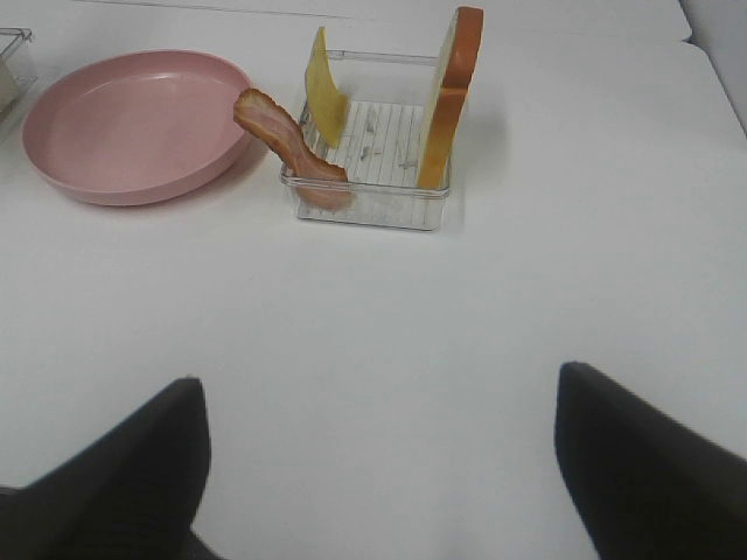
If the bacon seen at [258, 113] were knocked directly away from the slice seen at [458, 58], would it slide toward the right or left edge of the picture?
left
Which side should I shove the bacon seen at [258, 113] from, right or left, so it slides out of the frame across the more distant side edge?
left
